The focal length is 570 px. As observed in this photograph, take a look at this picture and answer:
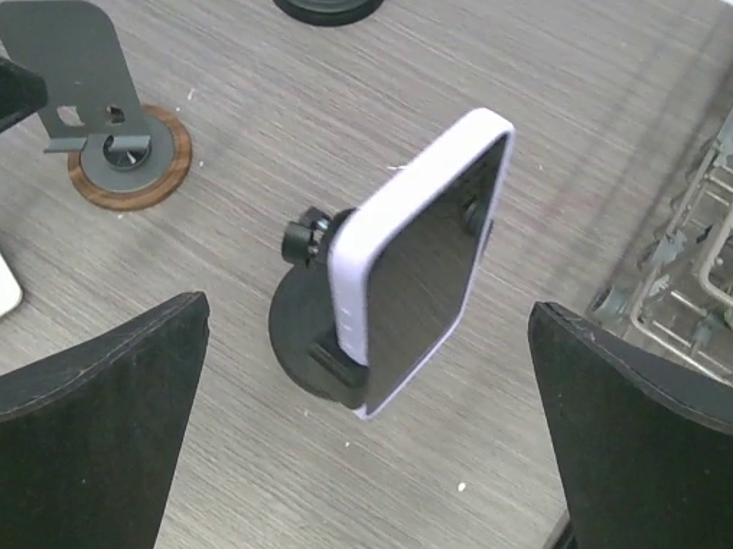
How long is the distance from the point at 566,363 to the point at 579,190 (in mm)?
360

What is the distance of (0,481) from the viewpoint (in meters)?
0.072

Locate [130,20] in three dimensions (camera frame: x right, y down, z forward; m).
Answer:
(-0.205, -0.220, 0.480)

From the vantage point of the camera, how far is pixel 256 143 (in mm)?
448

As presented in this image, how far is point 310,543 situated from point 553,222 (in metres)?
0.287

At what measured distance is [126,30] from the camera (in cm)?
47.6

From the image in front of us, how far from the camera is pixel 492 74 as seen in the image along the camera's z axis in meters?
0.477

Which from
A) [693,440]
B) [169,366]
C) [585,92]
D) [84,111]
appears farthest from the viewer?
[585,92]

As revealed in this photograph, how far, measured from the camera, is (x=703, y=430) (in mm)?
71

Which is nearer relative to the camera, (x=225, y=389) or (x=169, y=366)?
(x=169, y=366)

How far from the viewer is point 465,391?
0.394 metres

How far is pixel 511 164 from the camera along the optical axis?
0.451 meters

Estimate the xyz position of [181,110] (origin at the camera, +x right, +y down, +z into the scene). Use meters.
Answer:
(-0.151, -0.134, 0.455)

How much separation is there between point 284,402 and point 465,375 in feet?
0.412

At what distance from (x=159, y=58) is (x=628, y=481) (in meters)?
0.486

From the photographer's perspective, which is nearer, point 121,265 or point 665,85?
point 121,265

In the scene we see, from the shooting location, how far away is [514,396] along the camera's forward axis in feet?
1.294

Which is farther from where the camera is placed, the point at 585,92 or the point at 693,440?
the point at 585,92

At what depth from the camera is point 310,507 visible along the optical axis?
36.8cm

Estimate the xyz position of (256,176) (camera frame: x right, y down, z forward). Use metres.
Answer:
(-0.086, -0.077, 0.439)

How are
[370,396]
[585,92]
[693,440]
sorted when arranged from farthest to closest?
[585,92]
[370,396]
[693,440]

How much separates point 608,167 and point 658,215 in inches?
2.15

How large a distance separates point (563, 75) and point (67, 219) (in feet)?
1.381
